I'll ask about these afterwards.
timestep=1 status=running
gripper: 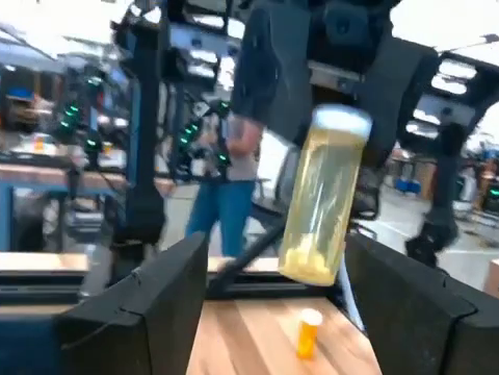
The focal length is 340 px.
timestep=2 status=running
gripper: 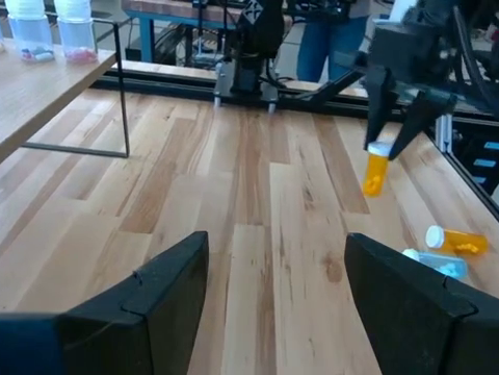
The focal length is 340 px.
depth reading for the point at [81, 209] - 0.38 m
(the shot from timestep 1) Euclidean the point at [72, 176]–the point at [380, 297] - 1.52 m
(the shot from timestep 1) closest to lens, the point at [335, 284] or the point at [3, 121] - The point at [335, 284]
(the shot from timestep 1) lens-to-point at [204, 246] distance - 0.09 m
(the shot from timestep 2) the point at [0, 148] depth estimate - 0.22 m
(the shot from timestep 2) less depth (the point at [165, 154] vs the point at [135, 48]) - The point at [165, 154]
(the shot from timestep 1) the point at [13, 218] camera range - 1.39 m
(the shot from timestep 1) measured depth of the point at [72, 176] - 1.39 m
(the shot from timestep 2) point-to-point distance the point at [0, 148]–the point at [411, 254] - 0.37 m
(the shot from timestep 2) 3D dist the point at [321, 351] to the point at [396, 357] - 0.23 m
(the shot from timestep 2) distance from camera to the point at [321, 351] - 0.28 m
